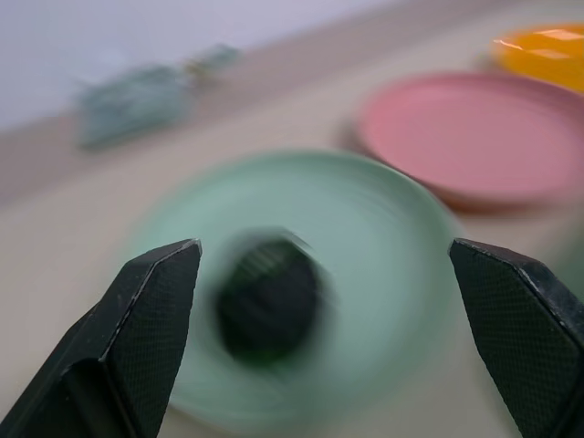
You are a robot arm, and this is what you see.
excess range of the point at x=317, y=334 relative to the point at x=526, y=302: 10.5 centimetres
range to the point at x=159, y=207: 25.2 centimetres
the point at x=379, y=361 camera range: 16.3 centimetres
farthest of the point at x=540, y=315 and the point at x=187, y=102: the point at x=187, y=102
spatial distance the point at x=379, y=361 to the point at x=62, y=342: 13.6 centimetres
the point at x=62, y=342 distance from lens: 6.0 centimetres
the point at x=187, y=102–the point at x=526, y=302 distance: 41.5 centimetres
